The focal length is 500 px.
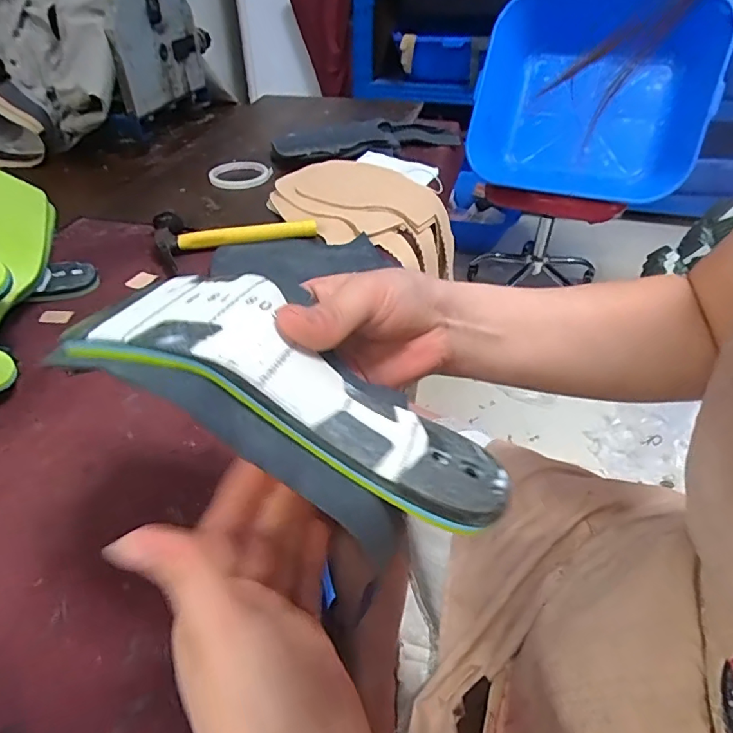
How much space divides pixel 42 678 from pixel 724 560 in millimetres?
335

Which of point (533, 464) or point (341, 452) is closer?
point (341, 452)

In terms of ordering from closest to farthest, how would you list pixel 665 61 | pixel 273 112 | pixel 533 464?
1. pixel 533 464
2. pixel 273 112
3. pixel 665 61

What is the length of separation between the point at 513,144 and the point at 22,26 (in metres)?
1.23

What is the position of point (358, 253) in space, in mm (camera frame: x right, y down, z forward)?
(-10, -134, 600)

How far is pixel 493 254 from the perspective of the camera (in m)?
1.88

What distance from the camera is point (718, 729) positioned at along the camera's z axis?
0.21m

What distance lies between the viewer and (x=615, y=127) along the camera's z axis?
4.791ft

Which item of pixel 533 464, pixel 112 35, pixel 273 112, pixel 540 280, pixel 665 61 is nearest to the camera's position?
pixel 533 464

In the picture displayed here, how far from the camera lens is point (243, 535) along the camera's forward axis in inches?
8.70

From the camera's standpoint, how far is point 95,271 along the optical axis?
555mm

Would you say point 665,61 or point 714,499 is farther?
point 665,61

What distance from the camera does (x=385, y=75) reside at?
81.96 inches

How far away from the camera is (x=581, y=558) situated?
35.2 cm

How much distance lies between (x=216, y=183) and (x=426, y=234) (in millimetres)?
339

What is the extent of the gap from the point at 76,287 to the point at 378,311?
0.44m

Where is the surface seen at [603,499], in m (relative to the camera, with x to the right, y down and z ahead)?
(0.183, 0.103, 0.388)

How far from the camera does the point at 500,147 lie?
1.51 meters

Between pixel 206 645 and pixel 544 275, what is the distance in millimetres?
1736

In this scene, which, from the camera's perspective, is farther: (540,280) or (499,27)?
(540,280)

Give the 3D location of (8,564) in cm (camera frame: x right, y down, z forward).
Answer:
(-23.1, 12.7, 31.7)

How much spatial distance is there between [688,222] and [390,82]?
1.27 metres

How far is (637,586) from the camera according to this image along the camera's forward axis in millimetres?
284
